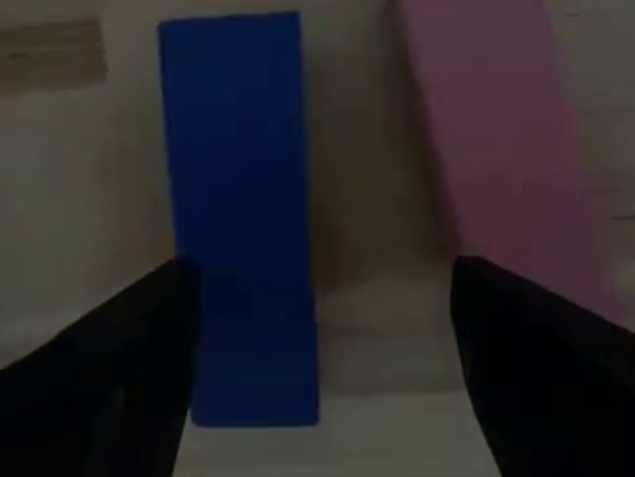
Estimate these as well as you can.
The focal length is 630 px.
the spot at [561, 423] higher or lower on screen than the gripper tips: lower
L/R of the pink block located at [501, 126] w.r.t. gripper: right
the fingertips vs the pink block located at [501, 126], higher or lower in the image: lower
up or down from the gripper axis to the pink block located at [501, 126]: up
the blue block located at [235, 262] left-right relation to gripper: left
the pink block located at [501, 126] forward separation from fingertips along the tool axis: 12 mm
